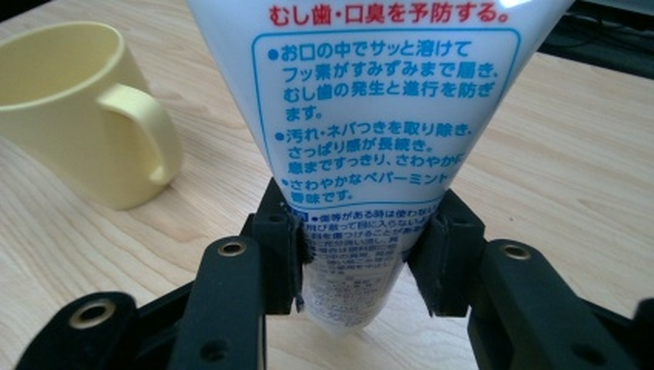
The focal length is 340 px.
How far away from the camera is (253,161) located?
0.27 m

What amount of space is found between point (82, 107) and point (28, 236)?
0.13 m

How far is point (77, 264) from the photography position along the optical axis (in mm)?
220

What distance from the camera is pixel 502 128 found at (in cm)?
27.4

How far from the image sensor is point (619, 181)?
237 millimetres

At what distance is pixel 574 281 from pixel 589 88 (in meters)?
0.20

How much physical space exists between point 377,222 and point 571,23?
6.776 feet

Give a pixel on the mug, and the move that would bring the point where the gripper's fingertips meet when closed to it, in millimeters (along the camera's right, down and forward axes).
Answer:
(79, 108), offset (-135, -45, 57)

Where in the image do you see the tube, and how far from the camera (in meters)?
(370, 116), 0.060 meters

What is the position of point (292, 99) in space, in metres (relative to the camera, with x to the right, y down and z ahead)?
(-0.006, -0.014, 0.056)

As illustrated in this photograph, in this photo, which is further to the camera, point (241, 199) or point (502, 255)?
point (241, 199)

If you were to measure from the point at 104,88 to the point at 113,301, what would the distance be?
0.512ft

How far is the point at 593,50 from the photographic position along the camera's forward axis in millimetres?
1441

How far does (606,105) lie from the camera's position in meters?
0.29

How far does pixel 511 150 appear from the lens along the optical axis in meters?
0.26

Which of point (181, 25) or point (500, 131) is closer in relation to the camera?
point (500, 131)

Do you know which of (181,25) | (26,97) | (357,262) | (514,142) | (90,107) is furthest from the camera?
(181,25)

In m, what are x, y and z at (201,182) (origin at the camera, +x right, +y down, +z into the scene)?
(-0.095, -0.002, 0.255)

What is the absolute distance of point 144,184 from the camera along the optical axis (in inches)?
9.04
